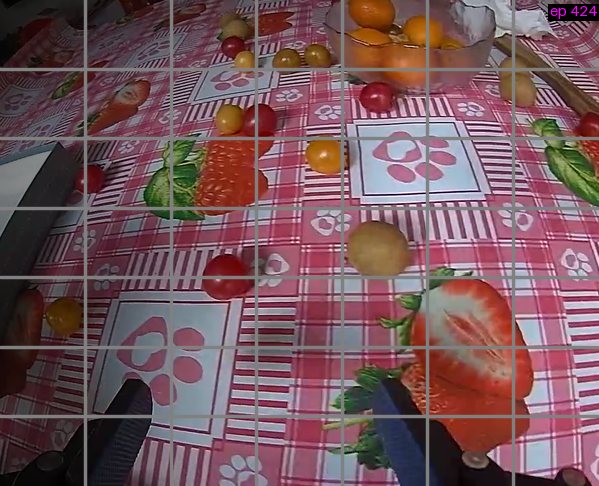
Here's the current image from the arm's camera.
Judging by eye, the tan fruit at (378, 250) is 14.9 centimeters from the camera.
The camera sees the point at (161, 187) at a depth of 22.6 centimeters.
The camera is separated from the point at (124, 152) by 26.5 centimeters.
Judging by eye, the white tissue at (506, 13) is 25.5 centimeters from the camera.
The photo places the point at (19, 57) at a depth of 43.4 centimeters.
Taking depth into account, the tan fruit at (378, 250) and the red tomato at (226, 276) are 6.5 centimeters apart.
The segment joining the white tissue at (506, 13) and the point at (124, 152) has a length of 35.3 centimeters.
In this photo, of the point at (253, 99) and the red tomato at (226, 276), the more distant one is the point at (253, 99).
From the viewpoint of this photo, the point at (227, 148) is 23.7 centimeters away.
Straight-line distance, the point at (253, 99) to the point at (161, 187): 9.9 centimeters.
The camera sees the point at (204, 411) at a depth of 14.0 centimeters.
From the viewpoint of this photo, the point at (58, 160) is 23.1 centimeters away.
